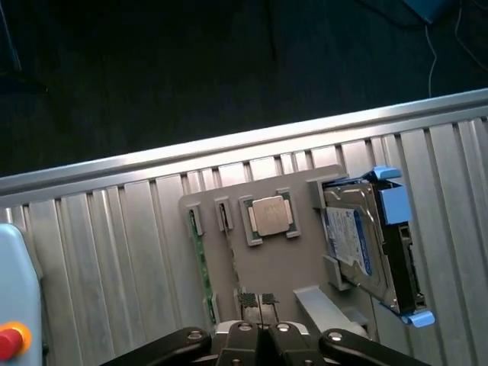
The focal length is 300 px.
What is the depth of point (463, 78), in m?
1.305
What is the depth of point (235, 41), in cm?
125.6
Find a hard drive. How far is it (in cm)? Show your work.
Position in the image: (367, 213)
Edges: (360, 180), (380, 302)
Size in the image = √((380 − 360)² + (302 − 180)²) = 124 px
True size ≈ 10.3 cm
Distance = focal length × true size / size in the image = 300 × 10.3 / 124 = 24.9 cm
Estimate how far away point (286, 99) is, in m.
1.247
